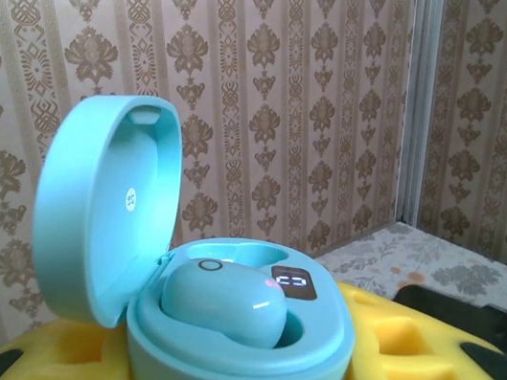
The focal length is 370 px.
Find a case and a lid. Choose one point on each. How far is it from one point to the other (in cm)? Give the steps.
Case: pixel (240, 349), depth ≈ 5.1 cm
Lid: pixel (104, 216), depth ≈ 6.9 cm
Gap in the image plane ≈ 2.9 cm
Depth gap = 6.9 - 5.1 = 1.8 cm
Total distance = sqrt(gap in the image plane^2 + depth gap^2) = sqrt(2.9^2 + 1.8^2) = 3.4 cm
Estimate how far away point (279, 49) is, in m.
0.656
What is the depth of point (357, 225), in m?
0.897
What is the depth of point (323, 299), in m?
0.068
